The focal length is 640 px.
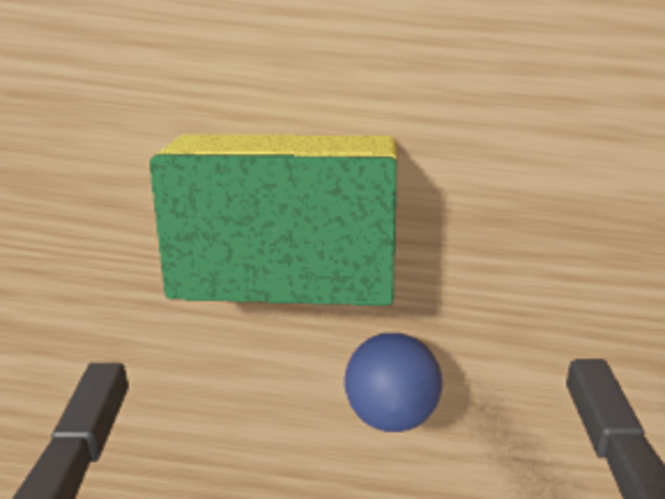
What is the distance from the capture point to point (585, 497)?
32.6 cm

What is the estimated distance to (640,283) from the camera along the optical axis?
0.279m

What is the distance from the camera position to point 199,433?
1.084ft

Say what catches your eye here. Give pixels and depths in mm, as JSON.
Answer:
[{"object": "ball", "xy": [392, 382], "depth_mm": 262}, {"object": "sponge", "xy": [277, 219], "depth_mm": 239}]

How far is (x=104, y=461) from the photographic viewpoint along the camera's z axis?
0.343 metres

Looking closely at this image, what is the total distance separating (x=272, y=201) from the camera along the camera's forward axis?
237 mm

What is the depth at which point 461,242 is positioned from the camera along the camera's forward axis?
10.96 inches
